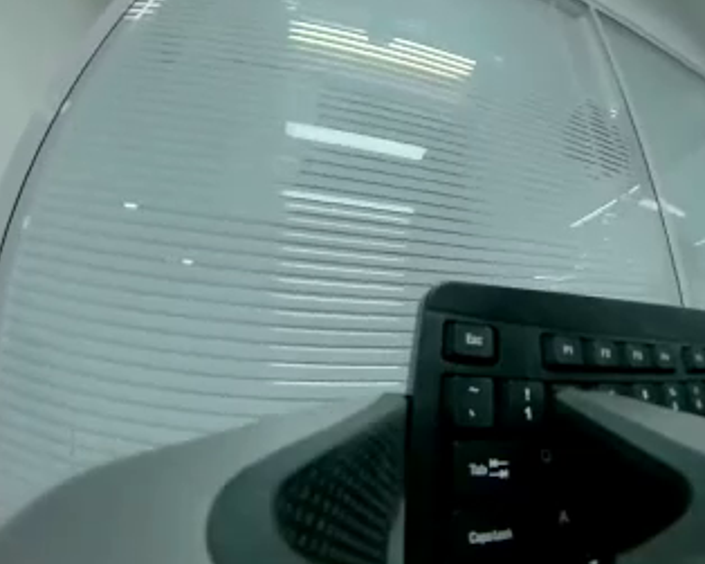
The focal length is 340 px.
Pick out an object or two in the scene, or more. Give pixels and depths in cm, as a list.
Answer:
- keyboard (499,502): 8.9 cm

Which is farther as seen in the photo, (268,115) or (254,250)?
(268,115)

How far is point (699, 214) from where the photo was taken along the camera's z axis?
0.586 metres

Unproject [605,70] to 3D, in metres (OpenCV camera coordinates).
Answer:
(0.729, -0.650, 0.700)

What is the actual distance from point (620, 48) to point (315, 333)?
130.2 cm

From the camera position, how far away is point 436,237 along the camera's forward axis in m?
0.512

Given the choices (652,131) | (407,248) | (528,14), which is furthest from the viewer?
(528,14)

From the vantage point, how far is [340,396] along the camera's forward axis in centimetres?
44.2

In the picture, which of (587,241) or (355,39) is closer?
(587,241)

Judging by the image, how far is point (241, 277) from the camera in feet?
1.527

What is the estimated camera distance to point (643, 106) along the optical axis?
0.665 meters

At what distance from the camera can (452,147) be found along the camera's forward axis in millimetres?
558

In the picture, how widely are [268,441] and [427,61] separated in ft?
2.414

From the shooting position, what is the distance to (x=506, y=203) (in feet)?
1.774

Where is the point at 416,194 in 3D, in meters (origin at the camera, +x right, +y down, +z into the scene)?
(0.098, -0.140, 0.526)

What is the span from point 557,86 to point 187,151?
82.2cm

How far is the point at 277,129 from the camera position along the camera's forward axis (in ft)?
1.716

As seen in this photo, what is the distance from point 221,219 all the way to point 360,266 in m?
0.203
